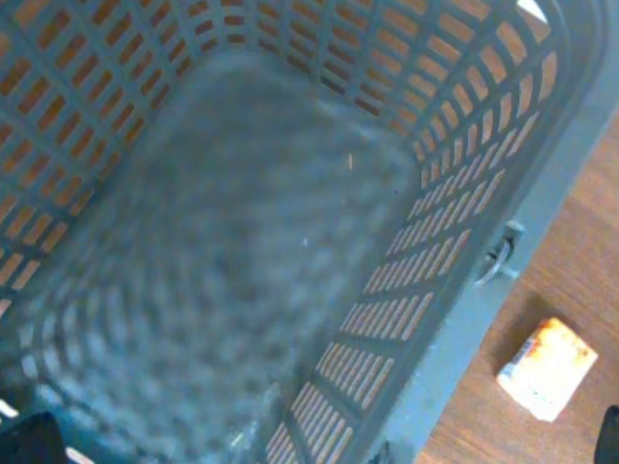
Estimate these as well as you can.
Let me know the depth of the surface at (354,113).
0.494 m
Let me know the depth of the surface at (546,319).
0.491 m
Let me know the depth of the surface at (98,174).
0.467 m
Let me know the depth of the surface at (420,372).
0.207 m
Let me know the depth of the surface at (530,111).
0.260 m
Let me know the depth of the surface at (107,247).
0.473 m
